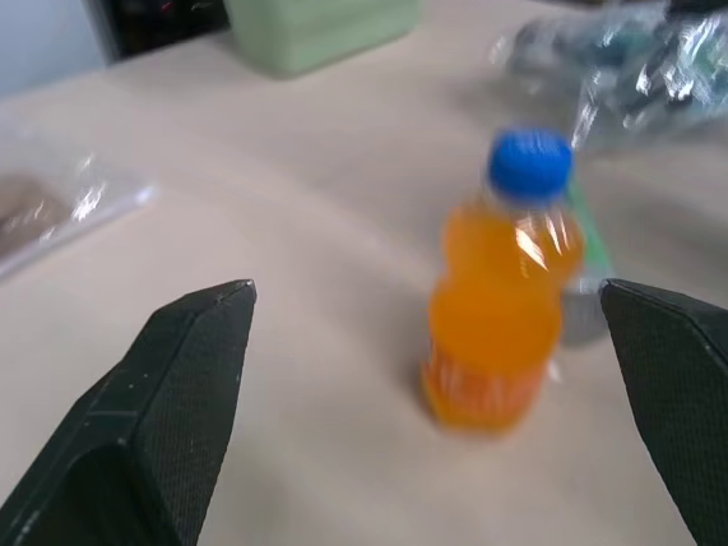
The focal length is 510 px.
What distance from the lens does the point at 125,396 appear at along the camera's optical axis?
62 mm

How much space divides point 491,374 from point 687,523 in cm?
12.4

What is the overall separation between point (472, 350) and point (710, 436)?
0.123 metres

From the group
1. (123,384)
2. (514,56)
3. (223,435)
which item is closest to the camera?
(123,384)

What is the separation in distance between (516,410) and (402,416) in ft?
0.195

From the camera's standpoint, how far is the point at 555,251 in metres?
0.165

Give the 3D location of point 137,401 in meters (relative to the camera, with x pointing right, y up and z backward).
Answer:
(-0.027, -0.015, -0.061)

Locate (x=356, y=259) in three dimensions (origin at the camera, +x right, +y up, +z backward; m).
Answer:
(-0.005, 0.009, -0.335)

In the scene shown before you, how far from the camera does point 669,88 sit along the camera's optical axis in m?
0.423

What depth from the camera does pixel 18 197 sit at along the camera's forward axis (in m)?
0.342

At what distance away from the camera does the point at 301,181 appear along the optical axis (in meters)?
0.406

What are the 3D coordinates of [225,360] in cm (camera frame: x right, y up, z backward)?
(-2.3, -1.4, -8.4)

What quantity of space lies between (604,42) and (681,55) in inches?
2.52

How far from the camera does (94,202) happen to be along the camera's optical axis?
14.64 inches

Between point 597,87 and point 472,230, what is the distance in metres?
0.351

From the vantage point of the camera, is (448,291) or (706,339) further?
(448,291)

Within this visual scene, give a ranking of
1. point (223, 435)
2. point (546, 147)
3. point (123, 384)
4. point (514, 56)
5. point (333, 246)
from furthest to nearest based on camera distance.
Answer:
point (514, 56), point (333, 246), point (546, 147), point (223, 435), point (123, 384)

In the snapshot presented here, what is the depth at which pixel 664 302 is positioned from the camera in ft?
0.259

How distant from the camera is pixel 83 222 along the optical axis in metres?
0.360

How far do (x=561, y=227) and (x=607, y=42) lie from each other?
371 millimetres

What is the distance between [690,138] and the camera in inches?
17.60

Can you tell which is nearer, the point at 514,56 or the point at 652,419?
the point at 652,419

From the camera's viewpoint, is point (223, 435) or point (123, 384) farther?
point (223, 435)
